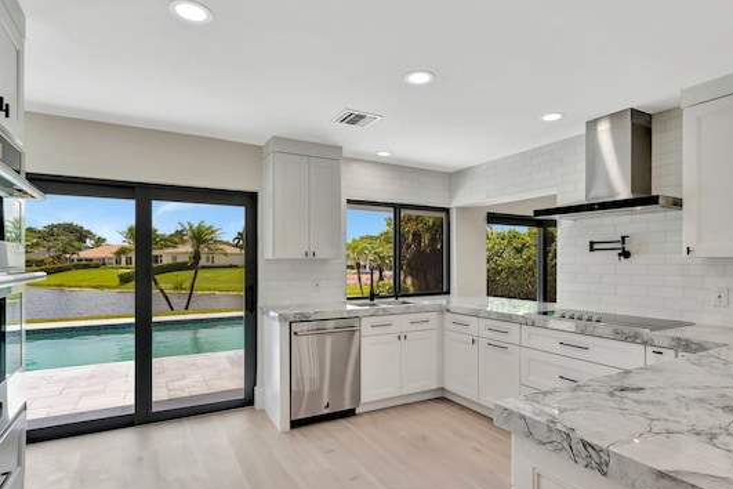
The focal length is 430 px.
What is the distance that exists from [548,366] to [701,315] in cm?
105

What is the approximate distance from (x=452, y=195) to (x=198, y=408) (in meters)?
3.50

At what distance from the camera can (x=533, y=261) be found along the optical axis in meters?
6.24

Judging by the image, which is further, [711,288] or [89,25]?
[711,288]

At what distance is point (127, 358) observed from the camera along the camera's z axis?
3.66 meters

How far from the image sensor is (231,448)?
3106 millimetres

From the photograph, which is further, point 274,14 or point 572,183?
point 572,183

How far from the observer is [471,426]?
11.3ft

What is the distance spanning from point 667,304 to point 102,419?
440 cm

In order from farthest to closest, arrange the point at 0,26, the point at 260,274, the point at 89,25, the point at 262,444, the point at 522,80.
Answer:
the point at 260,274 → the point at 262,444 → the point at 522,80 → the point at 89,25 → the point at 0,26

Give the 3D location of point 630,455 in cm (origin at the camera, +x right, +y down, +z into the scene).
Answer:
(56, 45, 86)

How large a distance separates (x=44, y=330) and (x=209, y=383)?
4.38 ft

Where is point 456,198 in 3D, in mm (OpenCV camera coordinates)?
(1072, -543, 5041)

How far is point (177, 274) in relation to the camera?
380 centimetres

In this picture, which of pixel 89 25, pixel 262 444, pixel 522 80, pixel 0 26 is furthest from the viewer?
pixel 262 444

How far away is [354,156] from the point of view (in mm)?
4506

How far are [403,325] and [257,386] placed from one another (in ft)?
4.84

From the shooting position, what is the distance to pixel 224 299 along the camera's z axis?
4.00 meters

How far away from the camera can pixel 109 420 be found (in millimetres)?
3492

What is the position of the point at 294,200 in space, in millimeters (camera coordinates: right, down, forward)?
(-642, -388, 3917)

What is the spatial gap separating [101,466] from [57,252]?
163cm

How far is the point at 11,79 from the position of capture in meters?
1.89

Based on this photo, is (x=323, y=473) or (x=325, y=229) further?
(x=325, y=229)
